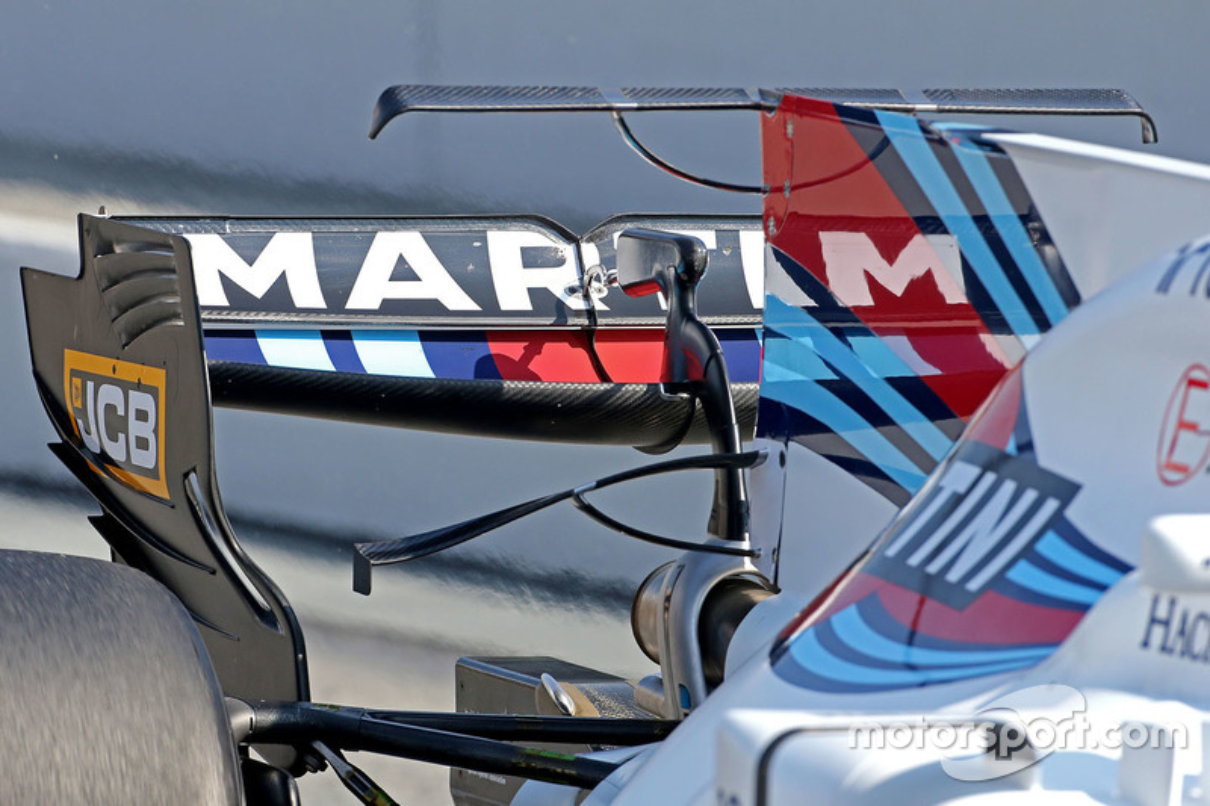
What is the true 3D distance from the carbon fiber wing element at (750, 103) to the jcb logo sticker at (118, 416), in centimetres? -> Roughly 85.7 cm.
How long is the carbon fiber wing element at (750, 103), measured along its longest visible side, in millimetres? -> 856 mm.
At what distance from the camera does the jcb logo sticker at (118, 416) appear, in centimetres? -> Close to 273.0 cm.
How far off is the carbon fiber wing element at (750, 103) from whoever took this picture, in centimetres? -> The carbon fiber wing element at (750, 103) sits about 247.8 cm away.
